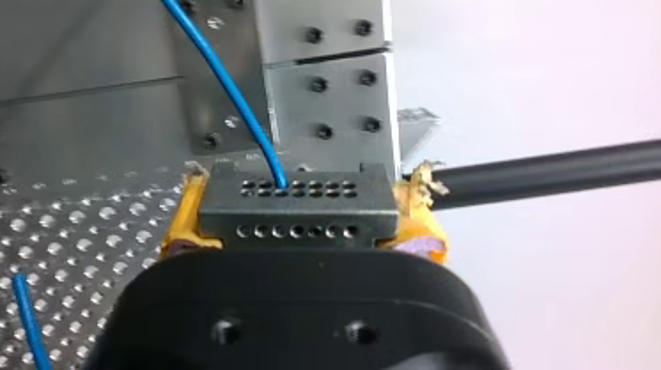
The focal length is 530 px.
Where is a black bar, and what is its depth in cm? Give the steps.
Location: (509, 179)
Edges: (551, 154), (556, 193)
Apparent span = √((556 − 551)² + (193 − 154)²) = 39 px
Physical span ≈ 2.9 cm
Depth = focal length × physical span / apparent span = 530 × 2.9 / 39 = 39.4 cm
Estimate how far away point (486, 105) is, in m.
0.39
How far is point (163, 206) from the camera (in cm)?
35.5
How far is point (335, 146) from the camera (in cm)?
34.8
